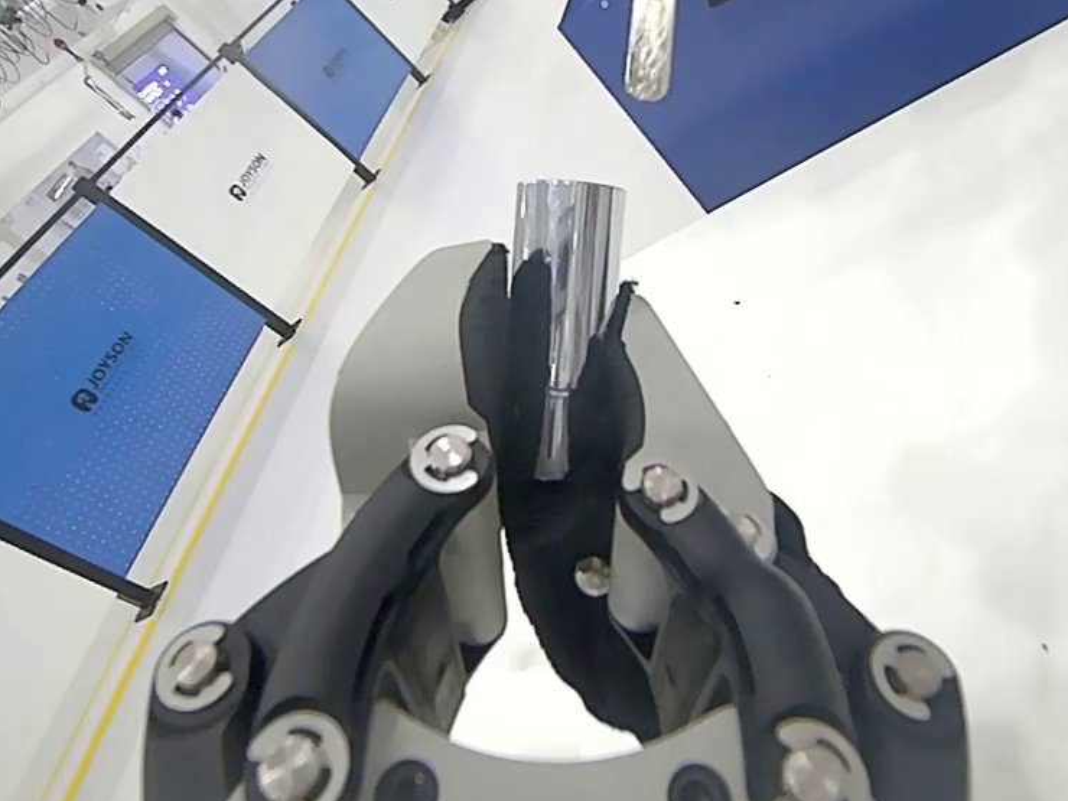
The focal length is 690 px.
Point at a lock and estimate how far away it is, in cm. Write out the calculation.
Location: (567, 266)
Edges: (547, 480), (571, 179)
Size in pixels = √((571 − 547)² + (480 − 179)²) = 302 px
Real size ≈ 5.0 cm
Depth = focal length × real size ÷ size in pixels = 690 × 5.0 ÷ 302 = 11.4 cm
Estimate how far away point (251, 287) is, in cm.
360.3
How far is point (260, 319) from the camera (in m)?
3.55
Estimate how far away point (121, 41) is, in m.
5.01
